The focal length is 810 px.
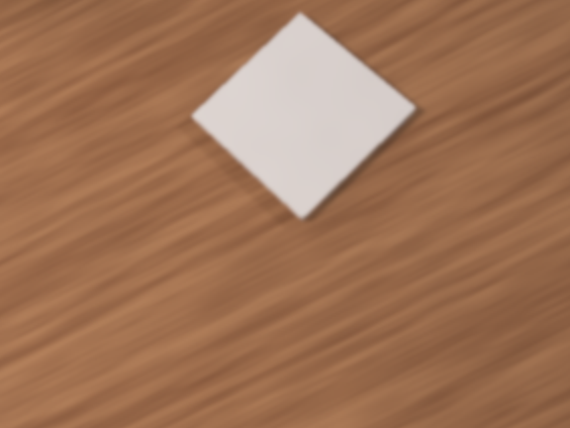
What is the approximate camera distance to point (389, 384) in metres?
0.252

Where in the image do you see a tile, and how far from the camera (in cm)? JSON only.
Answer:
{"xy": [304, 116], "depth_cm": 27.2}

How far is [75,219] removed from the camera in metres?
0.269

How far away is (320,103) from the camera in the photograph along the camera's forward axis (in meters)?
0.273

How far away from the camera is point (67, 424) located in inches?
9.88

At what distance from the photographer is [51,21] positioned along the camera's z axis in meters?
0.290

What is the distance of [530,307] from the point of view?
257mm

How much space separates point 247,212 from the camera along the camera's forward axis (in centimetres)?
26.8

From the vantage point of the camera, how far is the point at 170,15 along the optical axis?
0.289 m
